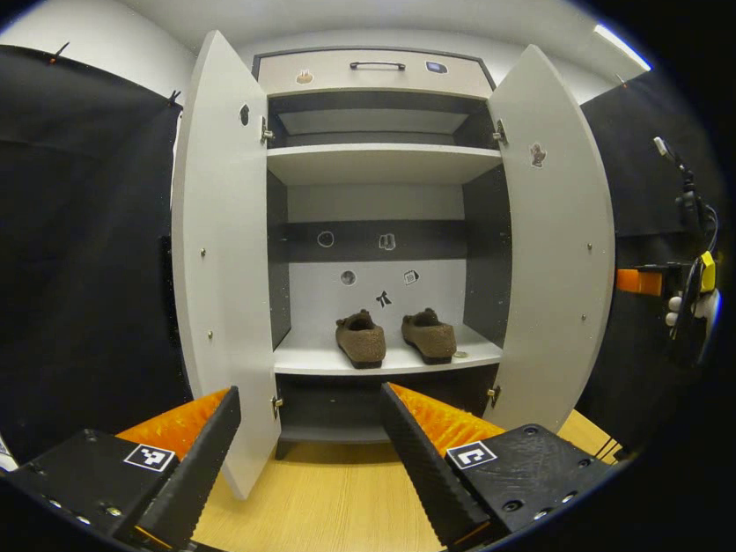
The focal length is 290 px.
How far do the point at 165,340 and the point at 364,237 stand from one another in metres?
0.865

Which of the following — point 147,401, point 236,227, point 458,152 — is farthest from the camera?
point 147,401

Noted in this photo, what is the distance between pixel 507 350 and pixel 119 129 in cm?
132.4

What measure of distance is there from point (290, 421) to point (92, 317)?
696 mm

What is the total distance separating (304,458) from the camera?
1.799ft

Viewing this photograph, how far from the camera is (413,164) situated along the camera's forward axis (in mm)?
550

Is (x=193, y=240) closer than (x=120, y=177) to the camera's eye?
Yes

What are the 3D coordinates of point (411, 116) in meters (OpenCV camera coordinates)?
(0.128, -0.434, 0.584)

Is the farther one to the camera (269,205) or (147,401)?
(147,401)

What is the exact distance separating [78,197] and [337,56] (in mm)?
844

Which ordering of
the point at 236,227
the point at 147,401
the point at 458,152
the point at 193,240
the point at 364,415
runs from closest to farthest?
the point at 193,240
the point at 236,227
the point at 458,152
the point at 364,415
the point at 147,401

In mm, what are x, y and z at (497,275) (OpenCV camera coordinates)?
(298, 1, 595)

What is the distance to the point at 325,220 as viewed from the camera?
748mm

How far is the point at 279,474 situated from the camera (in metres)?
0.476

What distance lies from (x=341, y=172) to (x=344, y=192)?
13.5cm

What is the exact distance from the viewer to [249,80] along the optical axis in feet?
1.101

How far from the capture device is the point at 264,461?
420 mm

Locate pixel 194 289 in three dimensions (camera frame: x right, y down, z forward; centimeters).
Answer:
(-17.9, 1.8, 25.2)

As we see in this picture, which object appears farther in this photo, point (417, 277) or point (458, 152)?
point (417, 277)

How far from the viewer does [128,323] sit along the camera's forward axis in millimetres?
681

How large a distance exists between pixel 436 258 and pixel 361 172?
1.131 feet

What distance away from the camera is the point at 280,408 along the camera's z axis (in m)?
0.605

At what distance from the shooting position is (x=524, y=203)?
43.7cm
